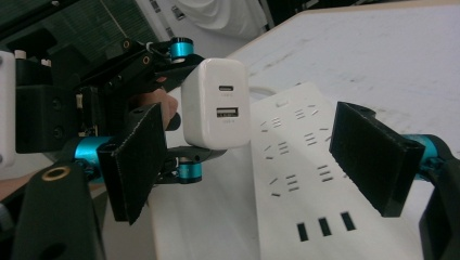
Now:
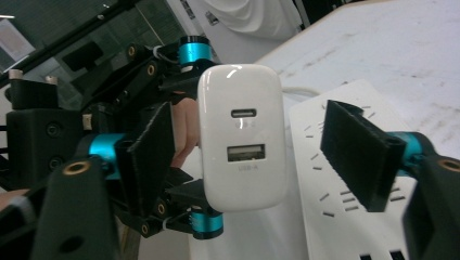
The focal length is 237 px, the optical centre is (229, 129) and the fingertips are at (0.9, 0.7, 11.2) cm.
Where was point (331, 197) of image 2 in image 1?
[278, 181]
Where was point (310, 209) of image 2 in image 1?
[261, 191]
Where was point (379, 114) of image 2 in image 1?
[320, 112]
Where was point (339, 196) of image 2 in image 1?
[284, 180]
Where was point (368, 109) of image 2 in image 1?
[312, 108]
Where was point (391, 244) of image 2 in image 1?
[320, 213]
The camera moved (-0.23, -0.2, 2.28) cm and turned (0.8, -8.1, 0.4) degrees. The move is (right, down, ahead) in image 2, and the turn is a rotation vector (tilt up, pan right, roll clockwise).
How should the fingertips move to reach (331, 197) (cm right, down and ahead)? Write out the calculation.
In image 1: (278, 181)
Lens distortion: small
With the camera's turn undone = (278, 181) rotated by (-0.8, 8.1, -0.4) degrees = (315, 186)
Disparity in x = 315 - 331 = -16 px
Pixels from centre = 315 - 229 = 86 px
Depth = (focal length * move right - pixels from centre * move ahead) / disparity = (237 * (-0.23) - 86 * 2.28) / (-16) = (-54.51 - 196.08) / (-16) = -250.59 / (-16) = 15.7 cm
Right of the camera = (x - centre x) * depth / focal length = (331 - 229) * 15.7 / 237 = 6.8 cm
Down from the camera = (y - centre y) * depth / focal length = (197 - 129) * 15.7 / 237 = 4.5 cm
Offset = (right, down, depth) - fingertips = (6.8, 4.5, 15.7) - (0.9, 0.7, 11.2) = (5.9, 3.8, 4.5) cm
Would the fingertips close on that exact spot? no
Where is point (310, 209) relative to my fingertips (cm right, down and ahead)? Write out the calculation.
In image 1: (261, 191)
Lens distortion: small
With the camera's turn undone = (261, 191) rotated by (-0.8, 8.1, -0.4) degrees = (297, 196)
Disparity in x = 297 - 310 = -13 px
Pixels from centre = 297 - 229 = 68 px
Depth = (focal length * move right - pixels from centre * move ahead) / disparity = (237 * (-0.23) - 68 * 2.28) / (-13) = (-54.51 - 155.04) / (-13) = -209.55 / (-13) = 16.1 cm
Right of the camera = (x - centre x) * depth / focal length = (310 - 229) * 16.1 / 237 = 5.5 cm
Down from the camera = (y - centre y) * depth / focal length = (209 - 129) * 16.1 / 237 = 5.4 cm
Offset = (right, down, depth) - fingertips = (5.5, 5.4, 16.1) - (0.9, 0.7, 11.2) = (4.6, 4.7, 4.9) cm
Would the fingertips close on that exact spot? no
